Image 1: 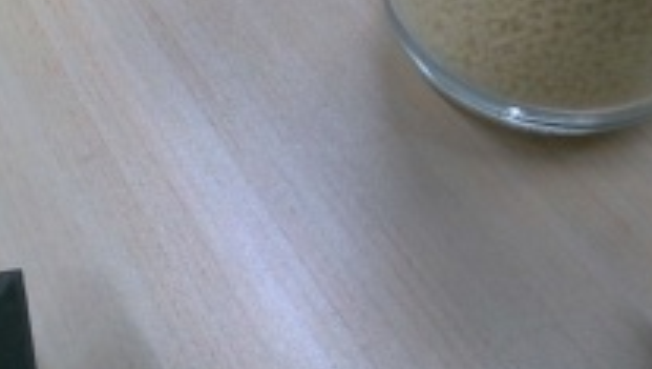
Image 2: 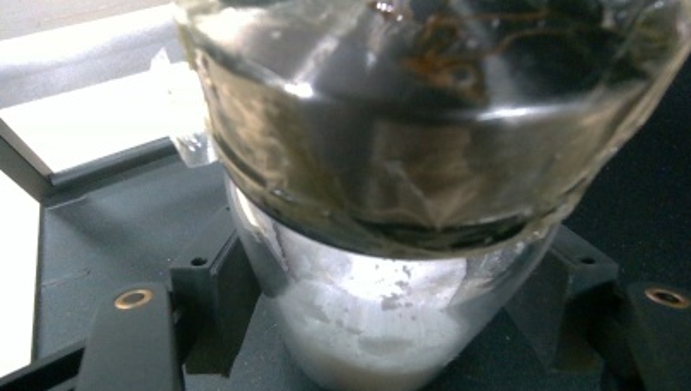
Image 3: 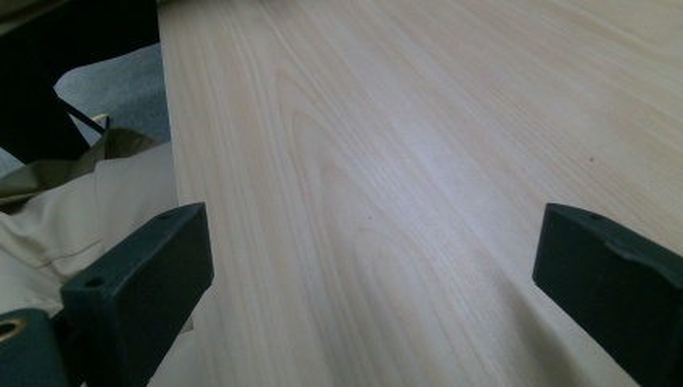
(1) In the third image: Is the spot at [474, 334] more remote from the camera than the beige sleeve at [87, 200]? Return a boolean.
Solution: False
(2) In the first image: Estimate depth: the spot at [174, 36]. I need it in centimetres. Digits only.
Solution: 19.0
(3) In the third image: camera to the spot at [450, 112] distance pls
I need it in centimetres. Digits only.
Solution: 18.4
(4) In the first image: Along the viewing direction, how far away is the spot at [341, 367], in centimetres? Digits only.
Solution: 14.2
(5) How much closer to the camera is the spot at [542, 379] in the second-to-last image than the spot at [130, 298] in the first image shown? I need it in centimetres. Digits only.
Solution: 4.9
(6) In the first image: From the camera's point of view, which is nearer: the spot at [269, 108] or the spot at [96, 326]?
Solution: spot at [96, 326]
